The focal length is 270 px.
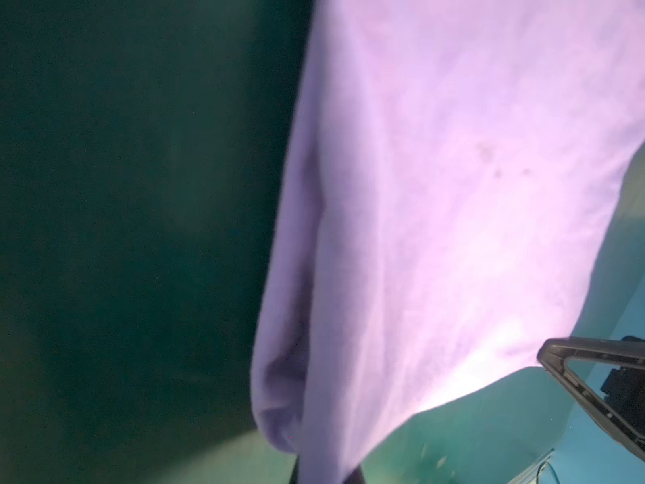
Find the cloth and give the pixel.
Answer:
[444, 188]

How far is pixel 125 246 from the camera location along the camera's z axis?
56 millimetres

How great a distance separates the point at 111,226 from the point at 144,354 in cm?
3.0

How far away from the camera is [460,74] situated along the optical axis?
7.4 cm

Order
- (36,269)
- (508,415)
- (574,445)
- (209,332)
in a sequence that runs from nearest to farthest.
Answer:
(36,269), (209,332), (508,415), (574,445)

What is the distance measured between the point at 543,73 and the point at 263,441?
0.497 ft

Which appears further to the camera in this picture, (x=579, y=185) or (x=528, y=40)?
(x=579, y=185)

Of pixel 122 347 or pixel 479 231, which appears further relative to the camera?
pixel 479 231

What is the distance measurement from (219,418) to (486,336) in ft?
0.41

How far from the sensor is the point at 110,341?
60mm

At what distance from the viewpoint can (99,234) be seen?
0.175ft

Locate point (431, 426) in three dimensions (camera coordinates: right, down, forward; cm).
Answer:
(6.9, 10.8, 16.3)

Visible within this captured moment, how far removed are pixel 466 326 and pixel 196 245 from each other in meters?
0.11

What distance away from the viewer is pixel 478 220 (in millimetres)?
96

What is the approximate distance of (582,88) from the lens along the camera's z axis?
10.9 centimetres

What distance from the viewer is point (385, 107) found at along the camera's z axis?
67 millimetres

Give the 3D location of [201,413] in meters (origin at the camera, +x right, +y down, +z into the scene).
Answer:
(-0.035, 0.047, 0.077)

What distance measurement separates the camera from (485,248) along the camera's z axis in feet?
0.34
